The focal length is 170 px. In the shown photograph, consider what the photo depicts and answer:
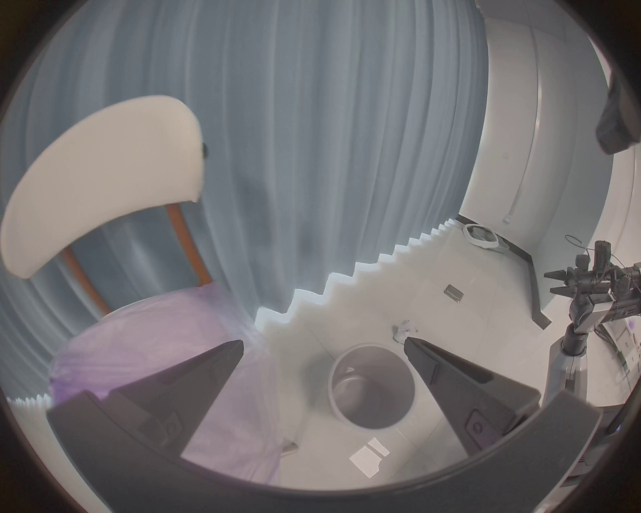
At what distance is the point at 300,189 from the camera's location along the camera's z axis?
0.566 meters

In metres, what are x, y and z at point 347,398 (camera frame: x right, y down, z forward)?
(0.092, 0.496, 0.500)

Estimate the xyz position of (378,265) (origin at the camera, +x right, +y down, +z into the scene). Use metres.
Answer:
(0.388, 0.052, 1.130)

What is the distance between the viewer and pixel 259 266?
62.0 cm

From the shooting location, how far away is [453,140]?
851 millimetres

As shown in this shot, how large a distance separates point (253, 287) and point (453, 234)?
1.835 meters

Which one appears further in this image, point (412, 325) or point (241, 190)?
point (412, 325)

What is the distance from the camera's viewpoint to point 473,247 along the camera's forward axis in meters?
1.289

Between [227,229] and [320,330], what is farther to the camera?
[320,330]

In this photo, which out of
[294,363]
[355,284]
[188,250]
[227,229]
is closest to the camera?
[188,250]

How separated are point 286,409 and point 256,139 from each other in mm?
832

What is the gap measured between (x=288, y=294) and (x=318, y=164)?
53.8 cm

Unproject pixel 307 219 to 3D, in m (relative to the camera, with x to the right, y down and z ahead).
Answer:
(-0.050, -0.146, 0.671)

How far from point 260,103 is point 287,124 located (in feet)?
0.311

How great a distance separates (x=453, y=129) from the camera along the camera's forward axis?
79.0cm

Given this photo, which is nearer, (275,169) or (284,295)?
(275,169)

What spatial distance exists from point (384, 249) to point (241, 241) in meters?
0.893

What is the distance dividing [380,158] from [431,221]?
2.972 feet

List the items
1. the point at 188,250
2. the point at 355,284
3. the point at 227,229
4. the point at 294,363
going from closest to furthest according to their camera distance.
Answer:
1. the point at 188,250
2. the point at 227,229
3. the point at 294,363
4. the point at 355,284

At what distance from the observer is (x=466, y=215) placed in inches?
65.89

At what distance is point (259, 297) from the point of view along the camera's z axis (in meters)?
0.692

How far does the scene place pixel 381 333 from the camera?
2.441 feet

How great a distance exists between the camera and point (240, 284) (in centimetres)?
57.0
